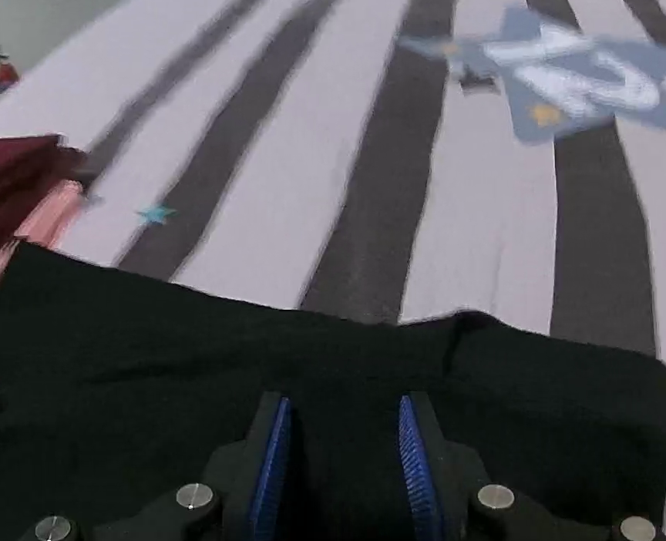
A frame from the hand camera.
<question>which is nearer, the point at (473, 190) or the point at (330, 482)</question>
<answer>the point at (330, 482)</answer>
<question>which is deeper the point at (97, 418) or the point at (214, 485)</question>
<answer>the point at (97, 418)</answer>
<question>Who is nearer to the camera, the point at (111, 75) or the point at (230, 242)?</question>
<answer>the point at (230, 242)</answer>
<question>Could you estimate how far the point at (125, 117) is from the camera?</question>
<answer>roughly 317 millimetres</answer>
